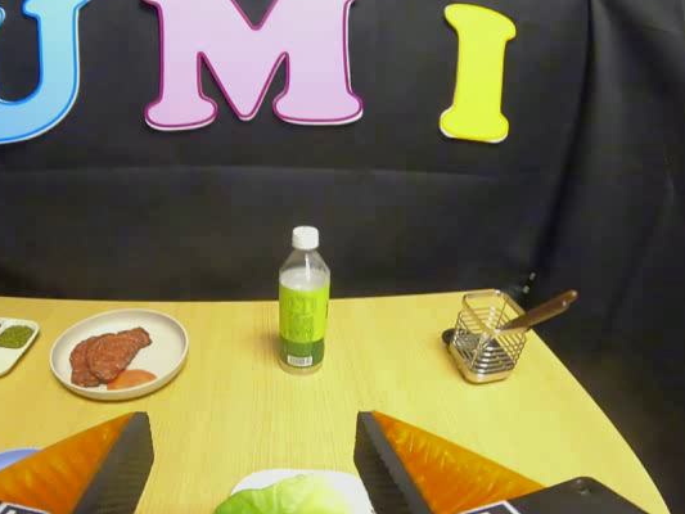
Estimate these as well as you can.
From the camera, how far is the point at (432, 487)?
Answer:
The z-distance from the camera to the point at (432, 487) is 94 mm.
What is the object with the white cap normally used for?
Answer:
Holding a drink or other liquid
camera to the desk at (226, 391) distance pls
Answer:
The desk at (226, 391) sits 495 mm from the camera.
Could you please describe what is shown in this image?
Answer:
The image shows a light wooden table holding plates of food, a plastic bottle and a small metal basket, with large colourful letters on a black curtain behind it and gripper fingers in the foreground.
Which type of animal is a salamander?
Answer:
An amphibian
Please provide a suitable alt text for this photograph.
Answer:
A robotic gripper faces a wooden table with food items, a bottle and a wire basket against a black backdrop.
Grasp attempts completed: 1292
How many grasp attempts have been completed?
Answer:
1292 grasp attempts
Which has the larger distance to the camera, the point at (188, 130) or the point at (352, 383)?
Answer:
Between the point at (352, 383) and the point at (188, 130), the one that lies farther from the camera is the point at (188, 130).
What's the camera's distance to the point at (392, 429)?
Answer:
Looking through the camera, the point at (392, 429) is about 129 mm away.
